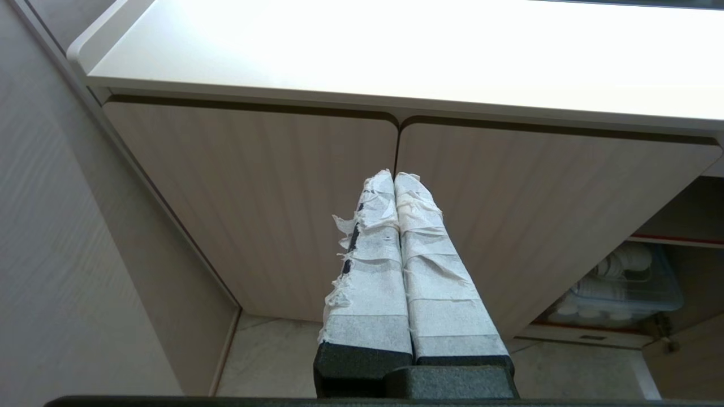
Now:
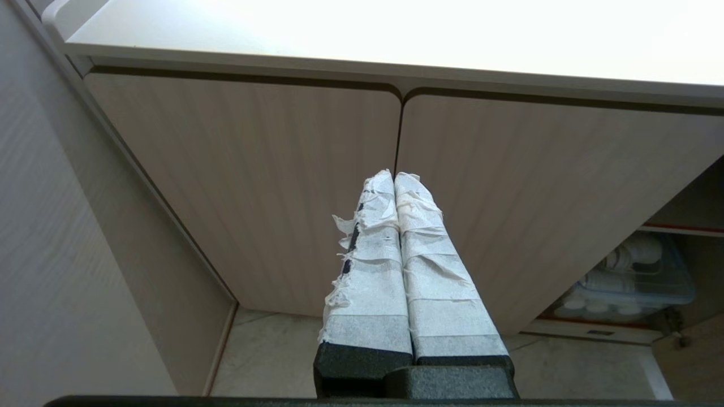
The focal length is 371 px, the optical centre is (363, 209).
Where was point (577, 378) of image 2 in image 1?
[570, 381]
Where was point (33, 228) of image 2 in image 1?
[55, 245]
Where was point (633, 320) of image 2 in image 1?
[625, 325]
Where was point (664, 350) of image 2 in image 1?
[654, 354]
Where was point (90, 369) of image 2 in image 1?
[104, 376]
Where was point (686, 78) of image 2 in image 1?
[659, 111]
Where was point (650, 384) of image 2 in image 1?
[641, 386]
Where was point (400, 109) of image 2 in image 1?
[397, 135]
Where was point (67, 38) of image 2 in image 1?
[88, 72]
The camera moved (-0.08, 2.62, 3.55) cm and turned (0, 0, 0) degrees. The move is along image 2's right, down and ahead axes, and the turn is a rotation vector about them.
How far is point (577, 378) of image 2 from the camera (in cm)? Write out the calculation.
Same point in image 1: (570, 381)
Lens distortion: small
Corrected for the turn = (570, 381) rotated by (0, 0, 0) degrees = (570, 381)
Disparity in x = 570 - 577 = -7 px, too small to triangulate
Estimated depth ≈ 111.6 cm
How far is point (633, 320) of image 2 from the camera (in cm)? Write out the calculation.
Same point in image 1: (625, 325)
Lens distortion: small
Corrected for the turn = (625, 325) rotated by (0, 0, 0) degrees = (625, 325)
Disparity in x = 625 - 633 = -8 px, too small to triangulate
Estimated depth ≈ 108.7 cm
